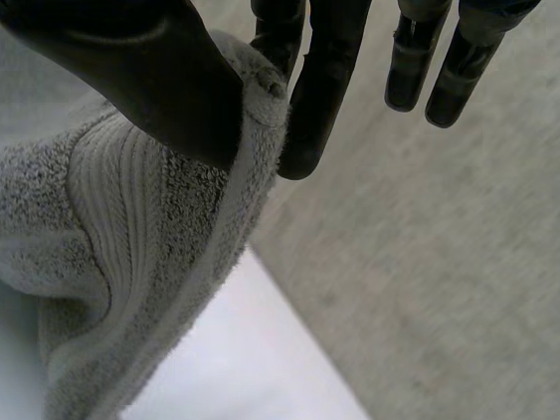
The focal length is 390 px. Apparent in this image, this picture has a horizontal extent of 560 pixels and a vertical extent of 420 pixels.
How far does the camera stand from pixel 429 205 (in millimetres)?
655

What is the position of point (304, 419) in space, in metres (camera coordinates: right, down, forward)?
(0.035, 0.294, 0.545)

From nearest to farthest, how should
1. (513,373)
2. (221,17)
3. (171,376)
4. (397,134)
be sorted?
(171,376) → (513,373) → (397,134) → (221,17)

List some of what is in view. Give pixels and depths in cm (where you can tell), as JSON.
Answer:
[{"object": "towel", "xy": [122, 224]}, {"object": "table", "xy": [242, 374], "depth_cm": 52.2}, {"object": "floor", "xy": [471, 273], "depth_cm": 61.3}]

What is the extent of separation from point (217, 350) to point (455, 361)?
37.8 cm

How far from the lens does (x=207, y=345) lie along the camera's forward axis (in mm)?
515

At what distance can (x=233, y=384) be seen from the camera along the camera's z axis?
0.496 m

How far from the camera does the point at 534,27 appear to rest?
0.598 meters

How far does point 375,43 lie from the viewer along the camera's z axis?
28.53 inches

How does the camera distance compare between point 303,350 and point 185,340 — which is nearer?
point 185,340

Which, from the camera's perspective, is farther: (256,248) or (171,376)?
(256,248)

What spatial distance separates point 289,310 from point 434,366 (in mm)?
269

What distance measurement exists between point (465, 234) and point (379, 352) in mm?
249

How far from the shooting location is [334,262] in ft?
2.392

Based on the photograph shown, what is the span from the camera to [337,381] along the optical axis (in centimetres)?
68.3

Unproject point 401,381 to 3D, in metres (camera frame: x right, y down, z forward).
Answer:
(0.205, 0.290, 0.653)

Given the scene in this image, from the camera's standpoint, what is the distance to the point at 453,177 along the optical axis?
64.0 cm

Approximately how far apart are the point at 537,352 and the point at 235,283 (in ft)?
1.565
